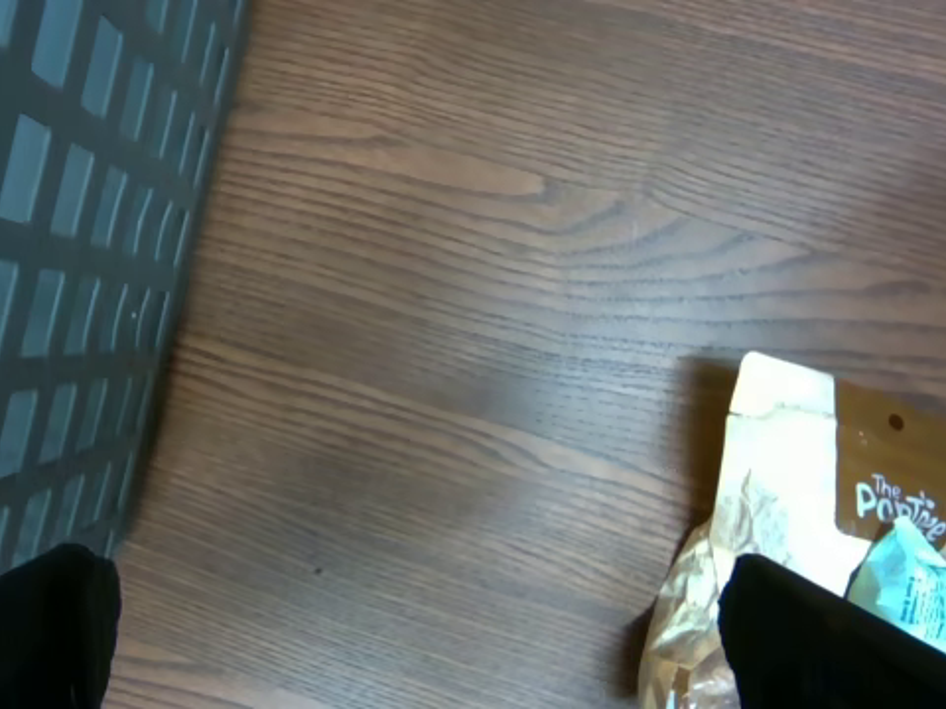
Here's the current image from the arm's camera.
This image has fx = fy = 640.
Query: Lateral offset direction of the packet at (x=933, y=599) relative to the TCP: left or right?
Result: right
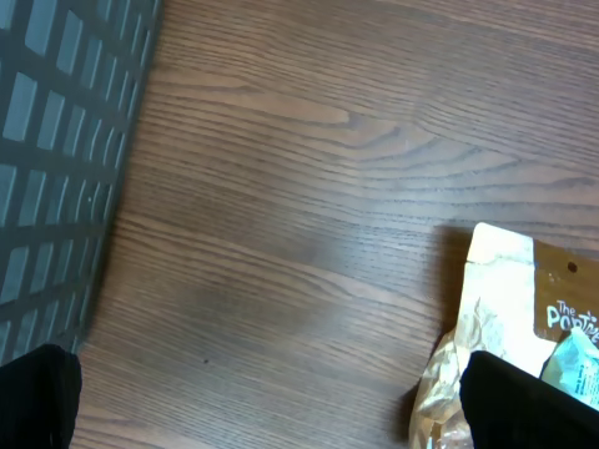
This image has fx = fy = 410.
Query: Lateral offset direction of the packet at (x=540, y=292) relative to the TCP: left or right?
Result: right
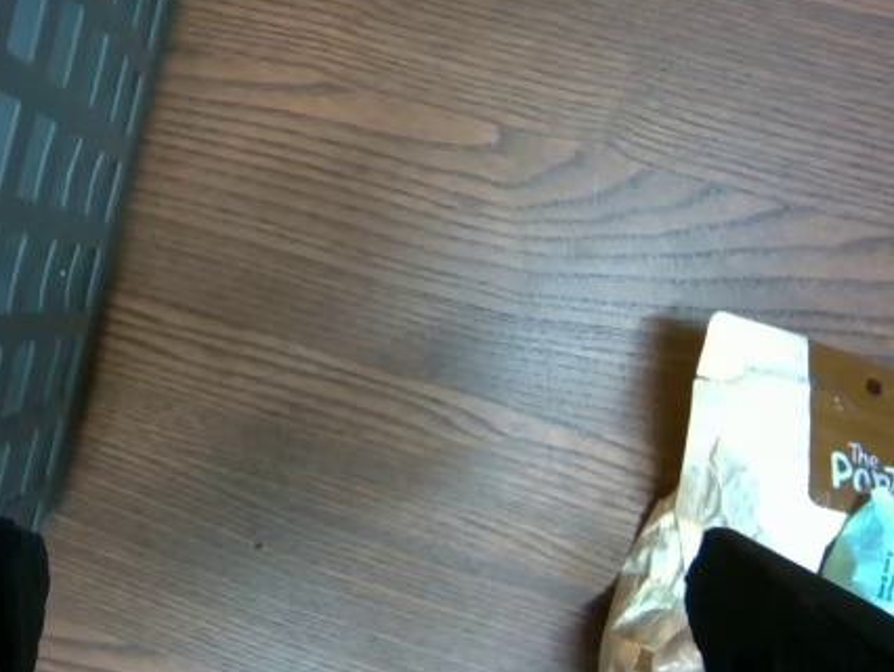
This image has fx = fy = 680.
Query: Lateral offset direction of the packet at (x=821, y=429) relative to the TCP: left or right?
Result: right
